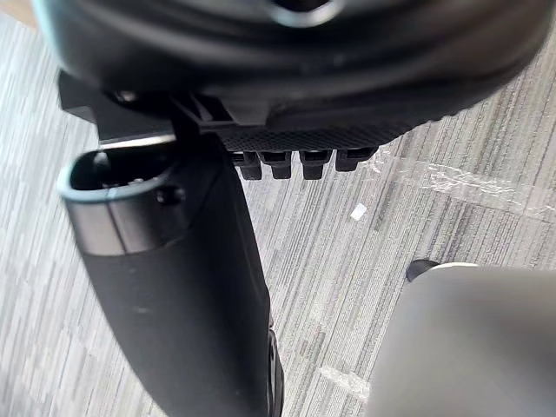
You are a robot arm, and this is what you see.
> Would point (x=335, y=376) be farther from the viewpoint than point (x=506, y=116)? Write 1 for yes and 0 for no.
1
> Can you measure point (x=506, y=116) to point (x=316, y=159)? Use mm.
629
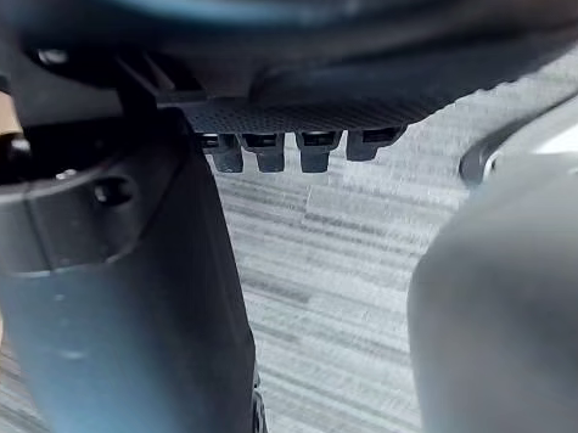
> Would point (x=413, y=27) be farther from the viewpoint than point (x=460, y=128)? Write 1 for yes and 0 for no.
0
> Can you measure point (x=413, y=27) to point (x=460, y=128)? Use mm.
569
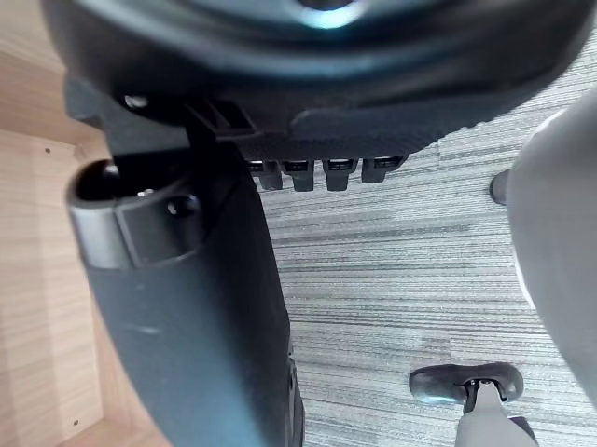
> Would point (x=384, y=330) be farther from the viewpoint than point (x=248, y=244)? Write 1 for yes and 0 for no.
1
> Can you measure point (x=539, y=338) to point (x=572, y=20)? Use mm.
623
